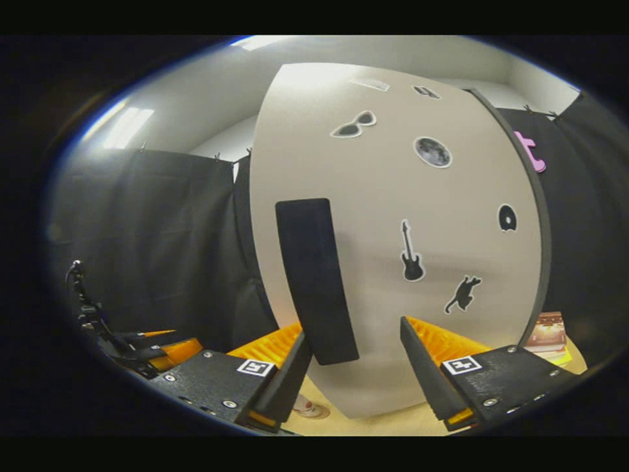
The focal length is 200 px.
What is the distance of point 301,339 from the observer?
0.11m

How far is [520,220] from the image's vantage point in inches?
4.28

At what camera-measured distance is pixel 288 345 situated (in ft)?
0.33

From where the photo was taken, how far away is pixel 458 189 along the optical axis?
125mm

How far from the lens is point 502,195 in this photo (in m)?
0.11

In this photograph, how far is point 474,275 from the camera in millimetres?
123

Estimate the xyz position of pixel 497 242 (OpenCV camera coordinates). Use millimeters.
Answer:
(159, 2, 117)

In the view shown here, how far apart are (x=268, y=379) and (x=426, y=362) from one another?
0.250 feet

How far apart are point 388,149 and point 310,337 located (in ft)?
0.56

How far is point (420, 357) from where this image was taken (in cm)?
7.5

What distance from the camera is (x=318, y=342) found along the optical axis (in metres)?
0.12

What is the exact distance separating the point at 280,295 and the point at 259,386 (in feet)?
0.33

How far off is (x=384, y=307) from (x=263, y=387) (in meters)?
0.12

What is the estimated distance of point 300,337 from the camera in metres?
0.11

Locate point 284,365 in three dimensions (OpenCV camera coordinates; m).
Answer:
(-0.020, 0.072, 0.078)

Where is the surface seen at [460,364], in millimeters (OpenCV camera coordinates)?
(59, 63, 49)
